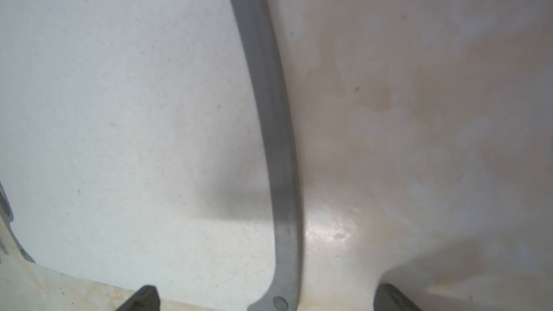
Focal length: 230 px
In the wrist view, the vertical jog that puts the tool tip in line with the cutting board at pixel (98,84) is 2.5 inches up.
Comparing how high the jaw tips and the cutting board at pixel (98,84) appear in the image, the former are lower.
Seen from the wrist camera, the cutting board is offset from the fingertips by 3.7 inches to the left.
